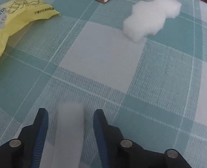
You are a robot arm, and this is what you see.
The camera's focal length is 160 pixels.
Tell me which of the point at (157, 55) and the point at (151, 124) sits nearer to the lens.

The point at (151, 124) is closer to the camera.

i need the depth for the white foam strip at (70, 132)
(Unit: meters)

It's 0.128 meters away.

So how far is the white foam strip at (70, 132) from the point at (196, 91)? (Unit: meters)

Estimated: 0.125 meters.

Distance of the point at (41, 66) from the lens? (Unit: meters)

About 0.157 meters from the camera.

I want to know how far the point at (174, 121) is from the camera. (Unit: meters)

0.128 meters or so.

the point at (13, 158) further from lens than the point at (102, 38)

nope

